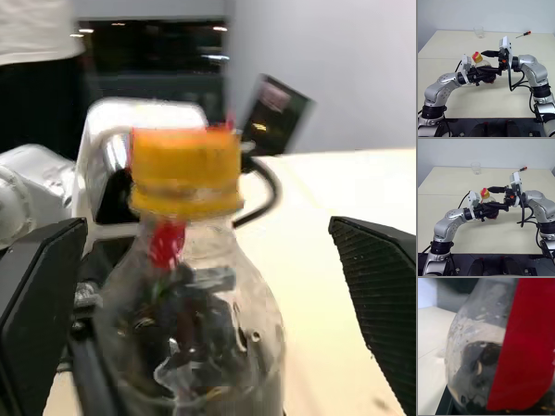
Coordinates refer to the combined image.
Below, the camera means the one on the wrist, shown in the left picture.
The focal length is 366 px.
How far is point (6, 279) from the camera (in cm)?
6.7
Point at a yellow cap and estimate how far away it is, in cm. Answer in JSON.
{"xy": [186, 172], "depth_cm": 7.7}
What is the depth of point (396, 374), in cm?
7.4
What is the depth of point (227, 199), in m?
0.082
